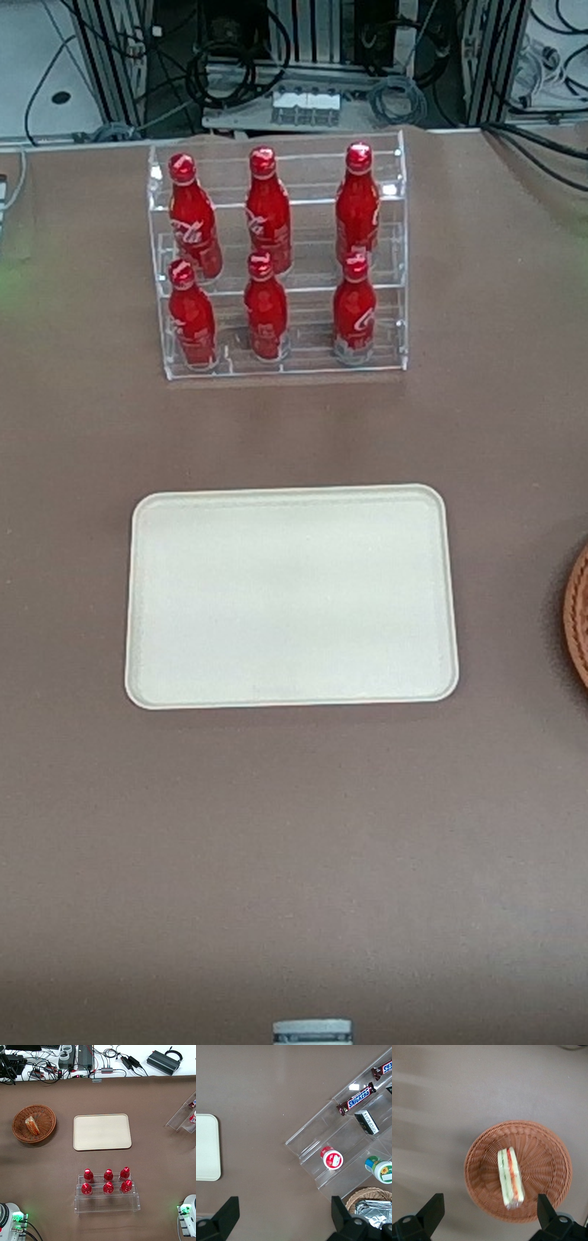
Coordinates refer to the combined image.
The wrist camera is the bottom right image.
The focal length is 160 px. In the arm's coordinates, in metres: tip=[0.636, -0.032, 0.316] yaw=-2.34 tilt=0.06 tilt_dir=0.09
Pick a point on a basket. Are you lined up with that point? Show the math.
Basket: at (548, 1147)
Spot straight below the gripper: (503, 1151)
Offset right in the image ≈ 0.127 m
Offset up in the image ≈ 0.007 m
Image right, in the arm's axes = (cos(yaw), sin(yaw)) = (cos(-2.34), sin(-2.34)) = (-0.696, -0.718)
Image up, in the arm's axes = (-sin(yaw), cos(yaw)) = (0.718, -0.696)
Move = offset right × image right + offset up × image up = 0.127 × (-0.696, -0.718) + 0.007 × (0.718, -0.696) = (-0.083, -0.096) m
Goal = tip + move = (0.636, -0.032) + (-0.083, -0.096) = (0.553, -0.128) m
Length of the move = √((-0.083)² + (-0.096)²) = 0.127 m
Lined up (within 0.02 m)? 0.127 ≥ 0.02, so no
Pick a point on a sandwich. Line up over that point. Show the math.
Sandwich: at (510, 1177)
Spot straight below the gripper: (503, 1151)
Offset right in the image ≈ 0.020 m
Offset up in the image ≈ -0.059 m
Image right, in the arm's axes = (cos(yaw), sin(yaw)) = (cos(-2.34), sin(-2.34)) = (-0.696, -0.718)
Image up, in the arm's axes = (-sin(yaw), cos(yaw)) = (0.718, -0.696)
Move = offset right × image right + offset up × image up = 0.020 × (-0.696, -0.718) + (-0.059) × (0.718, -0.696) = (-0.056, 0.027) m
Goal = tip + move = (0.636, -0.032) + (-0.056, 0.027) = (0.580, -0.005) m
Length of the move = √((-0.056)² + 0.027²) = 0.062 m
Lined up before the move (within 0.02 m)? 0.062 ≥ 0.02, so no
